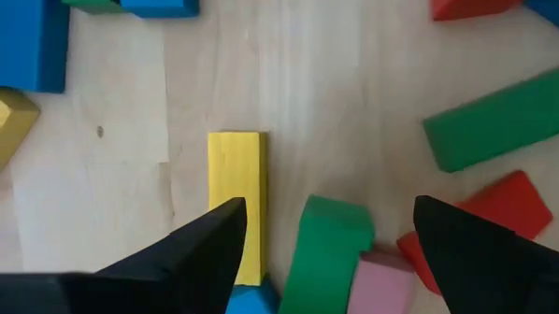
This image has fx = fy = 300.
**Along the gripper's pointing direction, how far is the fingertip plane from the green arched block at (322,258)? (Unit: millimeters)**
approx. 12 mm

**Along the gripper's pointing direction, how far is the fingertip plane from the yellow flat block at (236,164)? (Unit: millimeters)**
approx. 29 mm

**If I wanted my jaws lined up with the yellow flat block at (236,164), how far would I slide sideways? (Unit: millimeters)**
39 mm to the left

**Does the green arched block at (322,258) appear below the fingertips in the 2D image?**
yes

